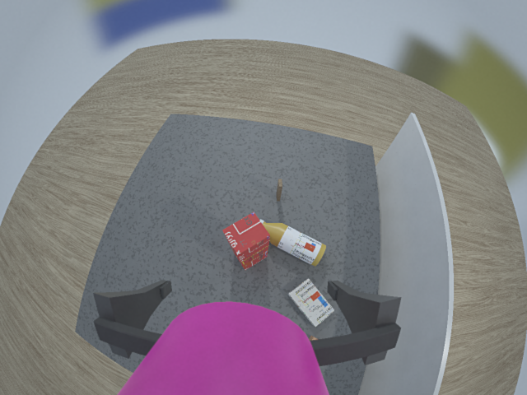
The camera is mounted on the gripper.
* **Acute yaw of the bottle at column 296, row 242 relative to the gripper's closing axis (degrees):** 31
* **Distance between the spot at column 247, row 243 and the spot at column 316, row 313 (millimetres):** 303
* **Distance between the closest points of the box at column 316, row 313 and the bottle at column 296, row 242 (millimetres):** 39
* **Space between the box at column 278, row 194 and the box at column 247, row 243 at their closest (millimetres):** 152
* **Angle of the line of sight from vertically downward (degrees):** 28
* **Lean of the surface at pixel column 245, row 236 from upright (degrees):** 90
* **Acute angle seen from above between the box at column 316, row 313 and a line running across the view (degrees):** 54
